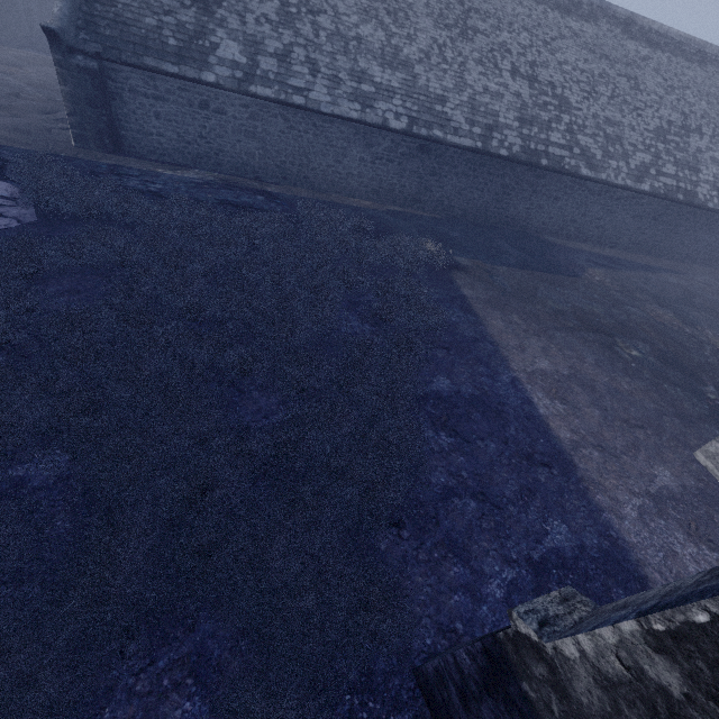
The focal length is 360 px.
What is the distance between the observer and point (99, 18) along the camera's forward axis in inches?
451

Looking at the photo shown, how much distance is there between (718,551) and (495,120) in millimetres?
16017

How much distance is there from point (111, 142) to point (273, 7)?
24.8 feet

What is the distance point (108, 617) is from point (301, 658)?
195cm

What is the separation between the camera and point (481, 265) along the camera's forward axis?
43.3ft

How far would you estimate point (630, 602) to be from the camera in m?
2.22

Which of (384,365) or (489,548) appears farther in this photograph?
(384,365)

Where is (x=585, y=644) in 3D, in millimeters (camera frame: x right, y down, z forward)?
(1316, 1656, 2090)

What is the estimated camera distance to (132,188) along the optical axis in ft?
37.3

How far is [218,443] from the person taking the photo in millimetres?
5082

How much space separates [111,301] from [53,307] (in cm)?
122

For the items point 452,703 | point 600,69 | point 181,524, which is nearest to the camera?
point 452,703

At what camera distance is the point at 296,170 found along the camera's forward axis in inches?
572

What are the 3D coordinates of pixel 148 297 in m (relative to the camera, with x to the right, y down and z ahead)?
(-4.20, -1.24, 7.16)

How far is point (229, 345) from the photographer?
6.85 metres

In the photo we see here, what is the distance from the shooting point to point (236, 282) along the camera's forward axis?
816 cm

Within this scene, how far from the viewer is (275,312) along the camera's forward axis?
7828 millimetres

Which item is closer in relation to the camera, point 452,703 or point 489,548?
point 452,703

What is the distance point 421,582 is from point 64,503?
454 centimetres

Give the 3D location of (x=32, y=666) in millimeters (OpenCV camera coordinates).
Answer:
(-2911, 2731, 3195)

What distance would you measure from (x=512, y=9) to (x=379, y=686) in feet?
77.1

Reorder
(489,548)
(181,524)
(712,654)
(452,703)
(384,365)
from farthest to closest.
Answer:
(384,365)
(489,548)
(181,524)
(452,703)
(712,654)

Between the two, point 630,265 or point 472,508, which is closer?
point 472,508
